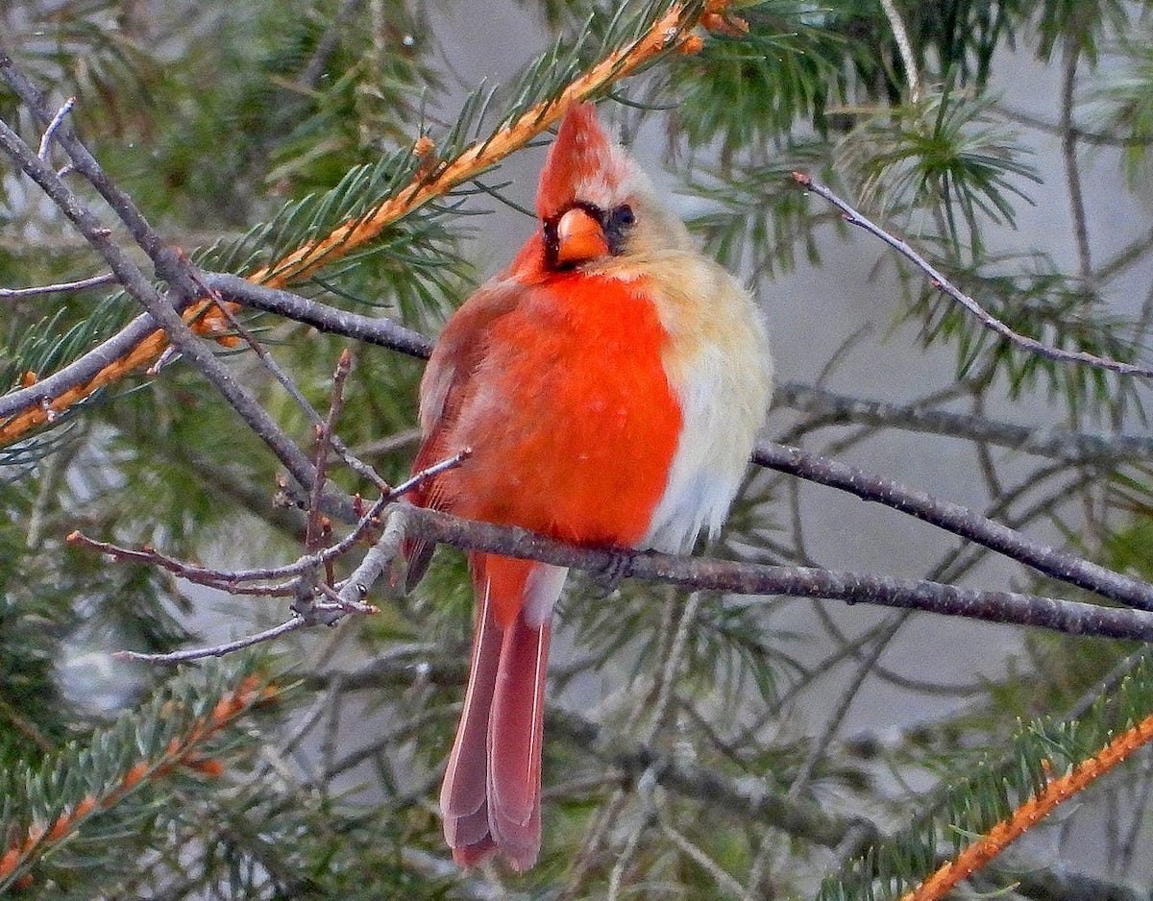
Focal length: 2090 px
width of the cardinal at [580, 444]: 3.6 in
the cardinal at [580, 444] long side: 7.9 in
